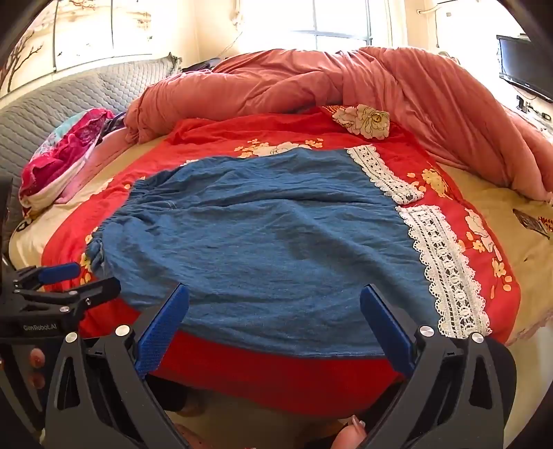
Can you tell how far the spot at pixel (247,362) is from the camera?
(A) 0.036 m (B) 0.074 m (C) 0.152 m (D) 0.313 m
(C)
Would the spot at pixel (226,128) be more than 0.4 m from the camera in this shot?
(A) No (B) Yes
(B)
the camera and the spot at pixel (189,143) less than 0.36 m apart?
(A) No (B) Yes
(A)
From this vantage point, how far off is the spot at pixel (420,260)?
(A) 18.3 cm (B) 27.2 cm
(A)
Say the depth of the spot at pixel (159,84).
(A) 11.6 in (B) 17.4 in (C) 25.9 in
(C)
